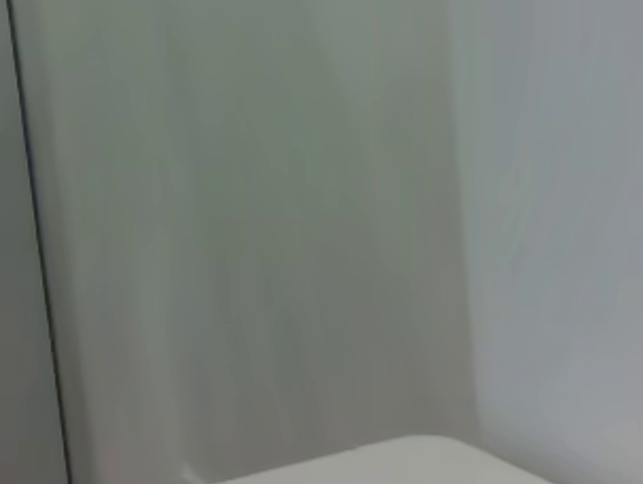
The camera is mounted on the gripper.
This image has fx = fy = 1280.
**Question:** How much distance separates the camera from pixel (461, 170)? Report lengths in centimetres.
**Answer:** 76

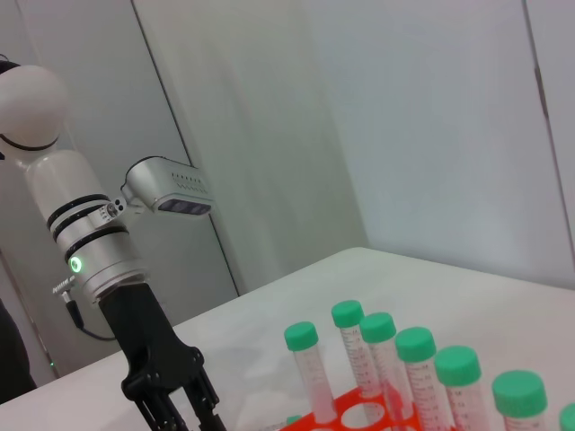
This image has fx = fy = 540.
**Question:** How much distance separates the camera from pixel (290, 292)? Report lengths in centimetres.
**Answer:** 82

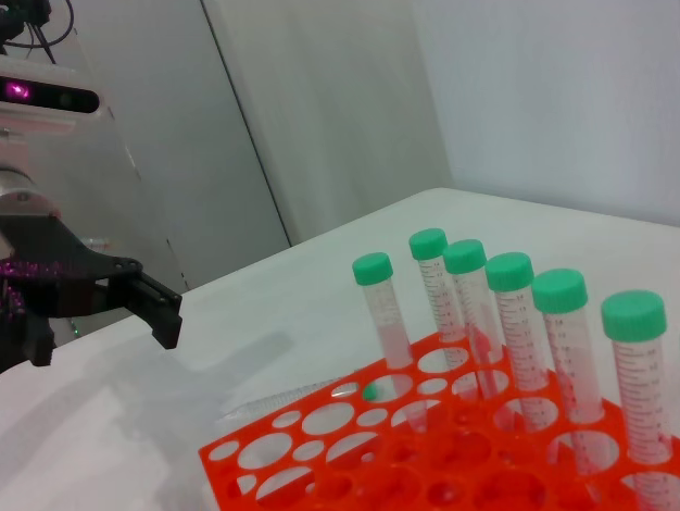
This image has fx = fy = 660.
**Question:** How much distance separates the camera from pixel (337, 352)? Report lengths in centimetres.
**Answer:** 56

